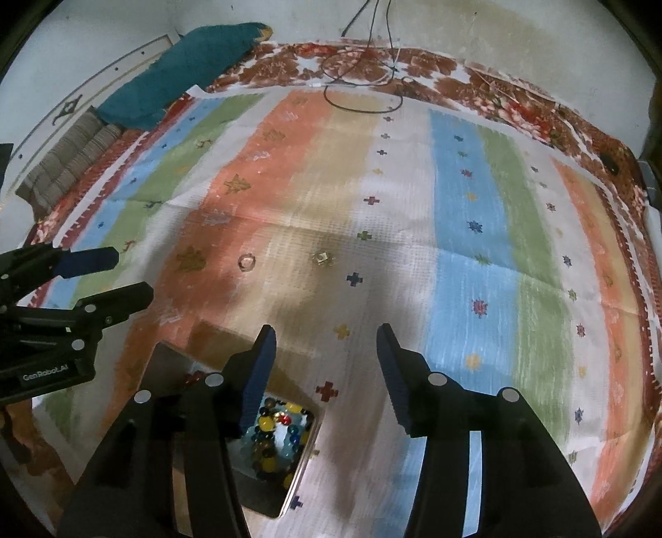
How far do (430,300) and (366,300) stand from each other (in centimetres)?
6.5

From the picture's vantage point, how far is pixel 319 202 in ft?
1.026

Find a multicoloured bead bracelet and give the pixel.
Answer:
(275, 435)

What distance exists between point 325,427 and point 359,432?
3.0 centimetres

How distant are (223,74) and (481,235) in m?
0.852

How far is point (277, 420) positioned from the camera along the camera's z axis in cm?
18.5

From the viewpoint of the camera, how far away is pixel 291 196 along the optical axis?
319 mm

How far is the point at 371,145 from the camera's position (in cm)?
37.3

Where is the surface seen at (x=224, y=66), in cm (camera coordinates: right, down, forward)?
(-34.6, -66.6, 57.3)

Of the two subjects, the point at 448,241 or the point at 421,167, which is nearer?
the point at 448,241

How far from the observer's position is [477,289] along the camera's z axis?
246 millimetres

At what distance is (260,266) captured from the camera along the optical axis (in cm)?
27.0

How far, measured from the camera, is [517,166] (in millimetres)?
368

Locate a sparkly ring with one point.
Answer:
[323, 258]

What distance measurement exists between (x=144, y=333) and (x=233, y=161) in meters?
0.287

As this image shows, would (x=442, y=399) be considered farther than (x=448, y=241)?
No

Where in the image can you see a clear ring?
(246,262)

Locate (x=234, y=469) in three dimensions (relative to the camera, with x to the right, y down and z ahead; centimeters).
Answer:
(-8.7, 18.1, 16.7)

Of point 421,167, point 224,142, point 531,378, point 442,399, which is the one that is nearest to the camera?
point 442,399

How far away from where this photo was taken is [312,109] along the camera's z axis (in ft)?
1.428
